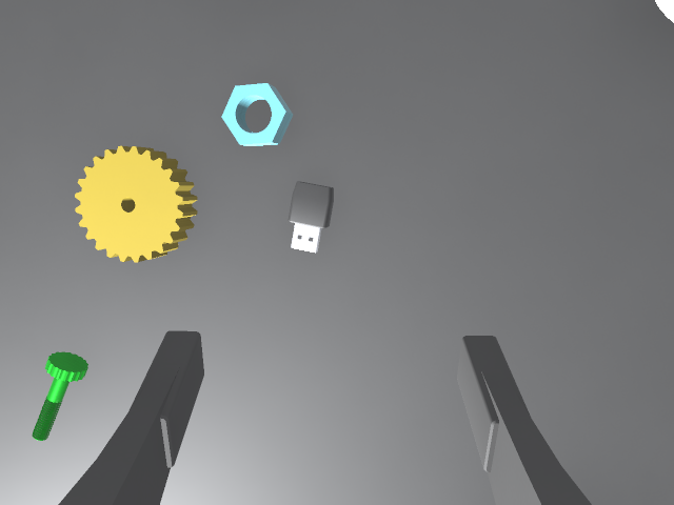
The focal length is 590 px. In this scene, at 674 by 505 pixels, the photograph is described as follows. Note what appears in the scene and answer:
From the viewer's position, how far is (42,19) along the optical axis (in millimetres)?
284

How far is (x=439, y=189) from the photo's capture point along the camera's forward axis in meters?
0.262

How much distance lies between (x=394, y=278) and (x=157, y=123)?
0.135 meters

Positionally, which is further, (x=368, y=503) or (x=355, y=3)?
(x=368, y=503)

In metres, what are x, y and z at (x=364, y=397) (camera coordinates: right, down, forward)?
(0.013, 0.069, 0.280)

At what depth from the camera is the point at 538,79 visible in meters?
0.250

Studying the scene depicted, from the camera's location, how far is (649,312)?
0.834ft

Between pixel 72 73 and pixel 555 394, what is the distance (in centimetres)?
27.3

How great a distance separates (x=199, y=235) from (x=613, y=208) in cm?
18.8

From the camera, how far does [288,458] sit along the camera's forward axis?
0.290m

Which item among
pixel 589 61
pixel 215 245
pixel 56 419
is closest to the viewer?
pixel 589 61

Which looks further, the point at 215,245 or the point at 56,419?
the point at 56,419

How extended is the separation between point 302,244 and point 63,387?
143 millimetres

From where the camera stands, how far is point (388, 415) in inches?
10.99

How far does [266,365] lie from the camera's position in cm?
28.6

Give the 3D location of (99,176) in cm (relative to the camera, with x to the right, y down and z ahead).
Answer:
(-11.0, -3.5, 27.1)

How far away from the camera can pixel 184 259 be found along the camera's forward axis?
0.287 m

